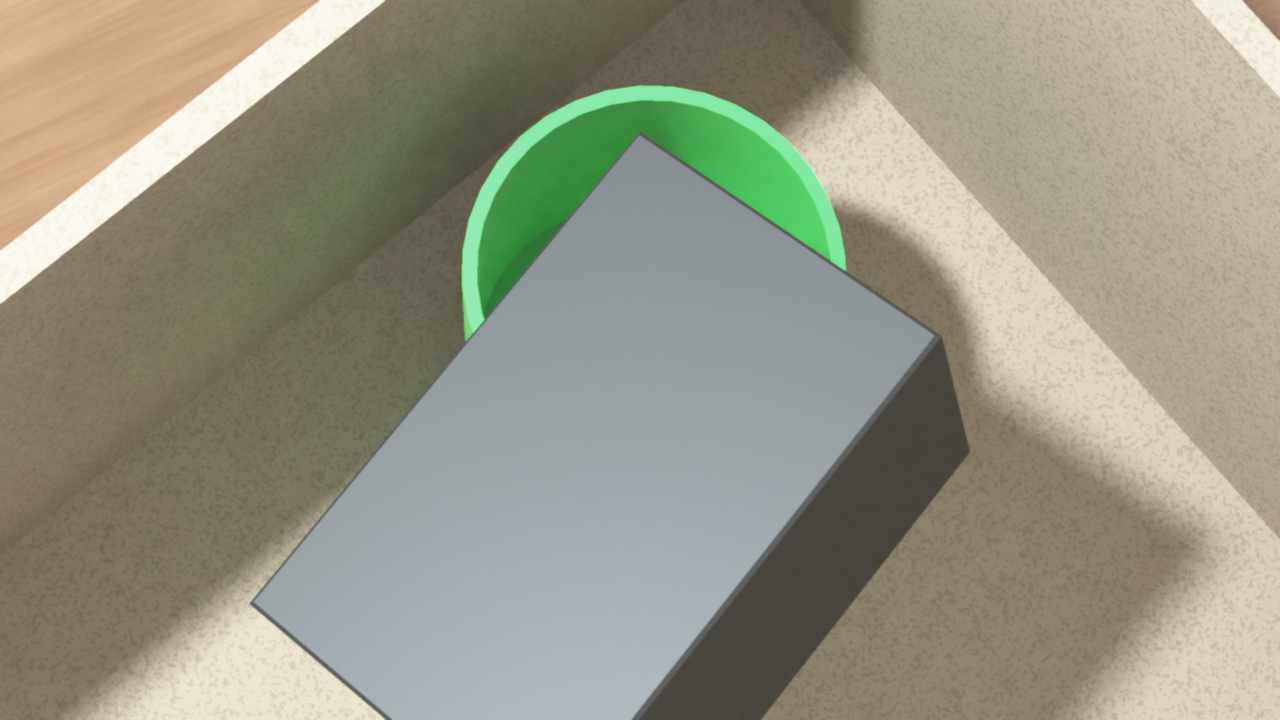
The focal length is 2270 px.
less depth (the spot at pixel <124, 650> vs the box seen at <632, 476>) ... box seen at <632, 476>
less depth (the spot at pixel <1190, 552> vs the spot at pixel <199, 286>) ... spot at pixel <199, 286>
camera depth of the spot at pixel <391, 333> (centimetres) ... 56.3
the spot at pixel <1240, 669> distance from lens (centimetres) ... 56.2
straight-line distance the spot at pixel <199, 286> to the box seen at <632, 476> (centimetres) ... 13.2
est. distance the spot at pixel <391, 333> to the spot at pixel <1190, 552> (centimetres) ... 20.7
